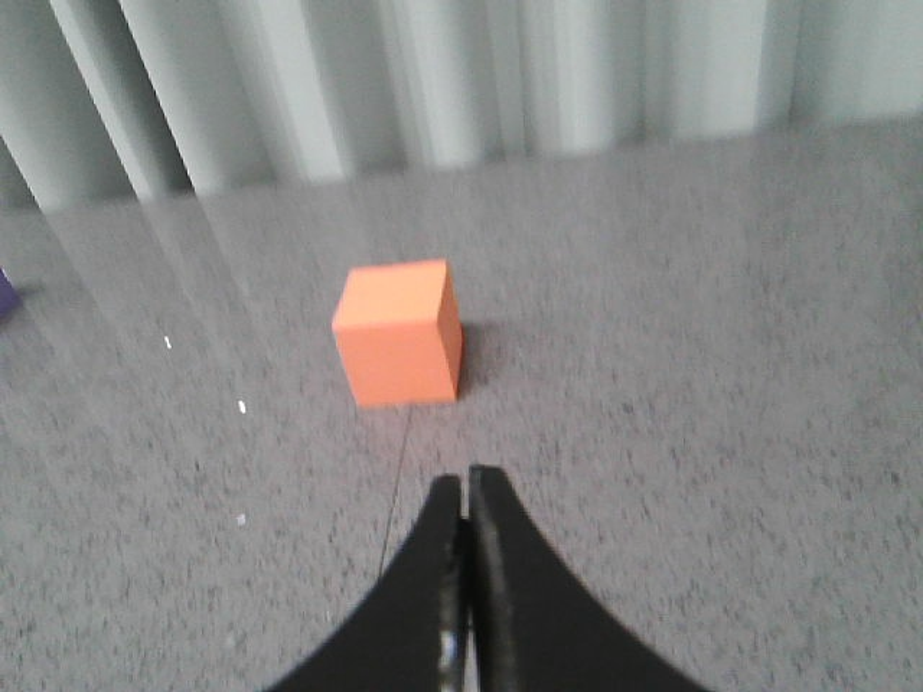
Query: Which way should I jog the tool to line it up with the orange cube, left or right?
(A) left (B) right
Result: A
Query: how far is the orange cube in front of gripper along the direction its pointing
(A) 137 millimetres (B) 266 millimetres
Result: B
